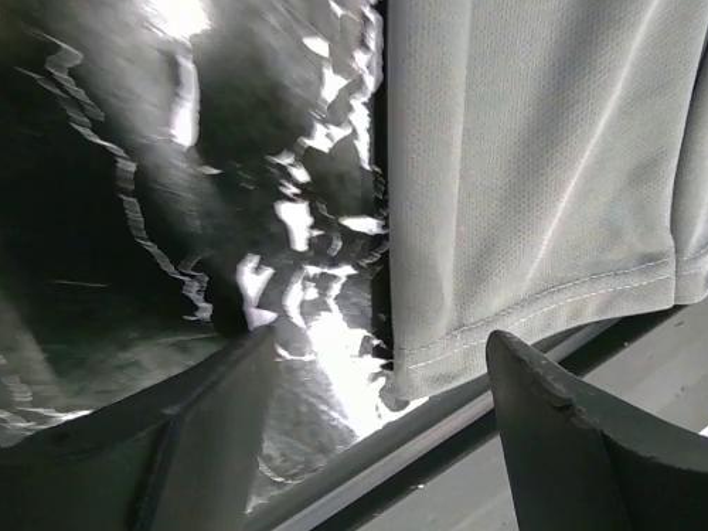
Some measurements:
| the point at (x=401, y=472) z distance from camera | 0.214 metres. |
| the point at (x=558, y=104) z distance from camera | 0.166 metres. |
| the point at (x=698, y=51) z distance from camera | 0.182 metres. |
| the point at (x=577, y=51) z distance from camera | 0.160 metres. |
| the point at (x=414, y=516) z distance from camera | 0.225 metres. |
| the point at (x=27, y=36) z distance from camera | 0.103 metres. |
